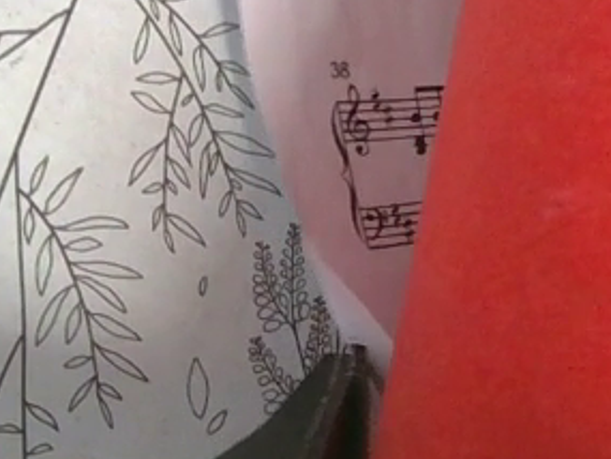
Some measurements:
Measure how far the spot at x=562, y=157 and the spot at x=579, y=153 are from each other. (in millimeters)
2 mm.
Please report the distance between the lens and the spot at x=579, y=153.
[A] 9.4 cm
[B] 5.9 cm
[A] 9.4 cm
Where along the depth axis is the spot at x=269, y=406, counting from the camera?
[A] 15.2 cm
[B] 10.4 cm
[A] 15.2 cm
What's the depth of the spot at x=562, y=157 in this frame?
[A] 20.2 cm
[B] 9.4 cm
[B] 9.4 cm
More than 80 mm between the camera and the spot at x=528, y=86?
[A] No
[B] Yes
[B] Yes
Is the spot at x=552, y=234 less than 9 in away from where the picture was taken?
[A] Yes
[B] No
[A] Yes
